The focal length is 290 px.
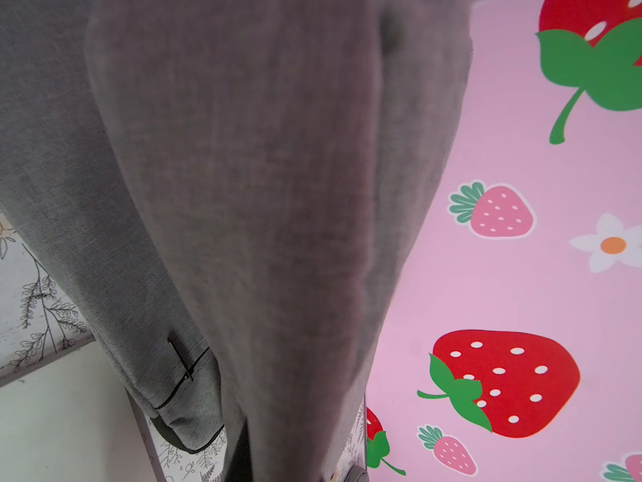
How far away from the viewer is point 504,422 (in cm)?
50.3

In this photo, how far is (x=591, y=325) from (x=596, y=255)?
3.65 inches

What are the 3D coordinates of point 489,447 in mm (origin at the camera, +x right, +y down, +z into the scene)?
(282, 332, 528)

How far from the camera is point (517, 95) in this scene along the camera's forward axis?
352mm

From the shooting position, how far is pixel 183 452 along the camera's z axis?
0.23m

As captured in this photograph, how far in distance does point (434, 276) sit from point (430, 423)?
0.29 meters

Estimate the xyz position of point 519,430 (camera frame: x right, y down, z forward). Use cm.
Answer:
(30.8, 28.2, 49.7)

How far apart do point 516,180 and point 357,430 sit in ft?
1.56

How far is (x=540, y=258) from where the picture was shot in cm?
39.1

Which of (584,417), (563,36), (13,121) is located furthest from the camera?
(584,417)

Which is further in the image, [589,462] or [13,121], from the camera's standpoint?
[589,462]

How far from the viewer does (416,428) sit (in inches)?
22.97

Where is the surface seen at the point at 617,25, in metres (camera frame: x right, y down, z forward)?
(0.267, -0.185, 0.321)

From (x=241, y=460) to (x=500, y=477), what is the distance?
655mm

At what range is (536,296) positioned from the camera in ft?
1.36

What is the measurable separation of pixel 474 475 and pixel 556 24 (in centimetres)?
64.0

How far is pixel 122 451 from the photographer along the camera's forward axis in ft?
0.60

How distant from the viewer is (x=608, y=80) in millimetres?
328

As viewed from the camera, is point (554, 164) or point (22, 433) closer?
point (22, 433)

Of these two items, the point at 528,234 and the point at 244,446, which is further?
the point at 528,234

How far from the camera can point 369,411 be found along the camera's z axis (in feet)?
2.05

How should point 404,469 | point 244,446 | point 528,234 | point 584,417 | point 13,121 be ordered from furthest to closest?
point 404,469
point 584,417
point 528,234
point 13,121
point 244,446

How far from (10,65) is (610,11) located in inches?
18.61
